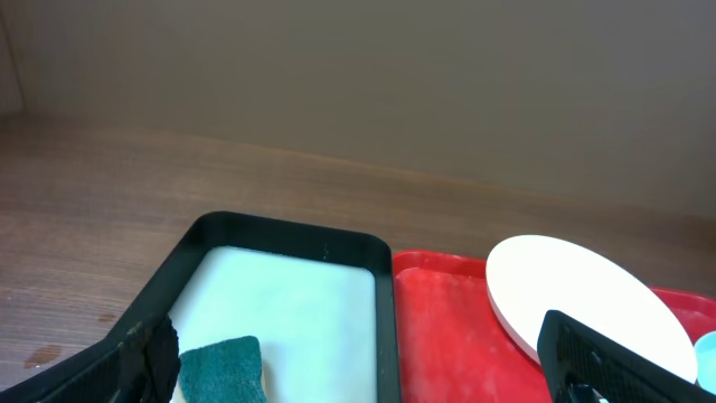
Operator: What is the current distance between the fingertips and the sponge? (in mm)
Robot: ~167 millimetres
Operator: The red tray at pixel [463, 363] is the target. How far do I shift sideways and vertically to align? (in mm)
Robot: Right by 86 millimetres / down by 176 millimetres
Operator: Euclidean distance, fingertips → the white plate at pixel [548, 274]? (in mm)
Robot: ~374 millimetres
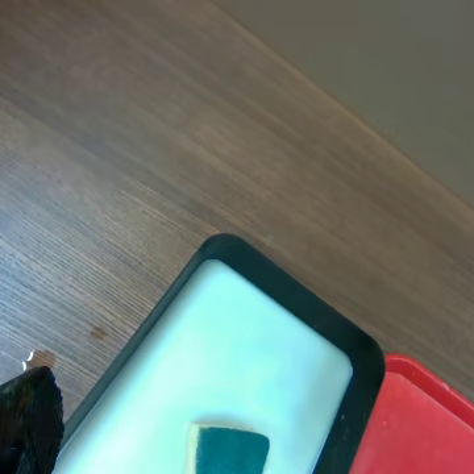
Operator: What is the current distance between the fingertips and the sponge? (in mm)
Robot: ~227 millimetres
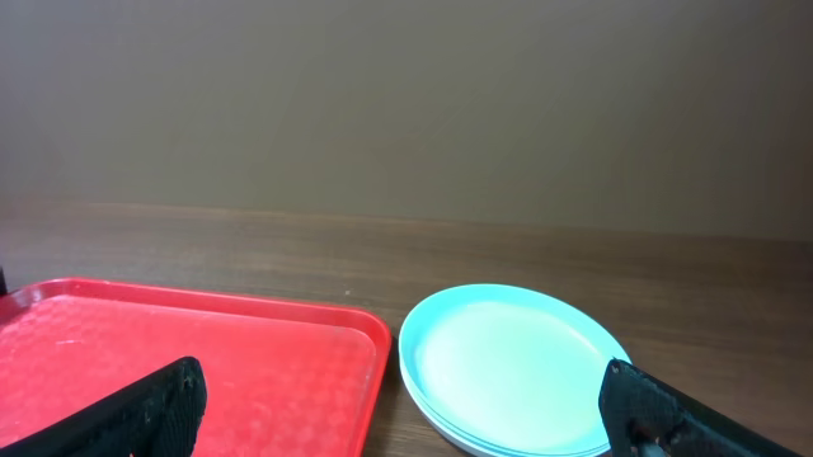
Operator: What is the current distance between the fingertips and the blue plate at pixel [506, 353]? (in mm)
Robot: ~287 millimetres
